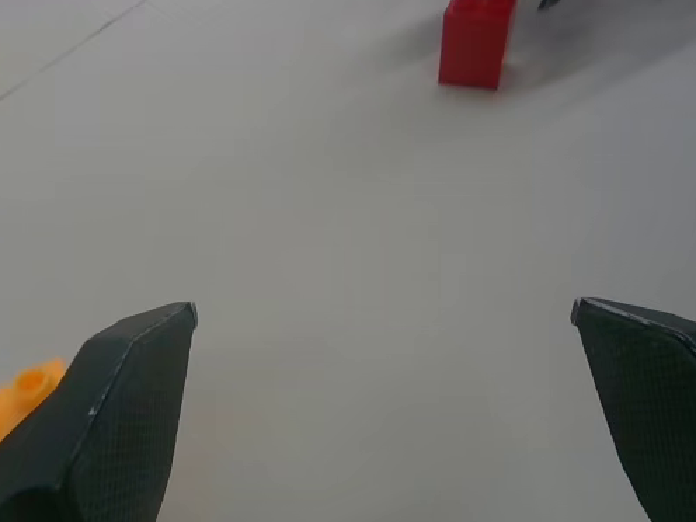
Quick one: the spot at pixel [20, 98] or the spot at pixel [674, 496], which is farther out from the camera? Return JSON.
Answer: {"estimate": "spot at pixel [20, 98]"}
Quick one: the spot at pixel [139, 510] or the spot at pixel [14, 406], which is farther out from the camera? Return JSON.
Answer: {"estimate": "spot at pixel [14, 406]"}
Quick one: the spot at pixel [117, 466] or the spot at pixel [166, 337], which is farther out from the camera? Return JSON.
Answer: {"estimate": "spot at pixel [166, 337]"}
